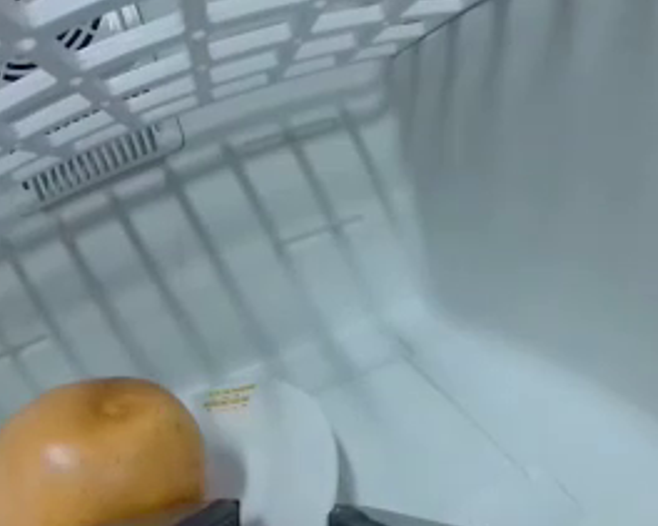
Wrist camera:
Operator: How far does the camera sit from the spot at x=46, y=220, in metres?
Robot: 0.19
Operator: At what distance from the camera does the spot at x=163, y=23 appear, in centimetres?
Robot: 9
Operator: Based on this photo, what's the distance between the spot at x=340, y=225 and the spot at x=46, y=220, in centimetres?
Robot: 18
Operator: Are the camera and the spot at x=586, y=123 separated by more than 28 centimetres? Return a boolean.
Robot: False
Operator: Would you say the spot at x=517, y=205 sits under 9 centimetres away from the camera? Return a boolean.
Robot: False
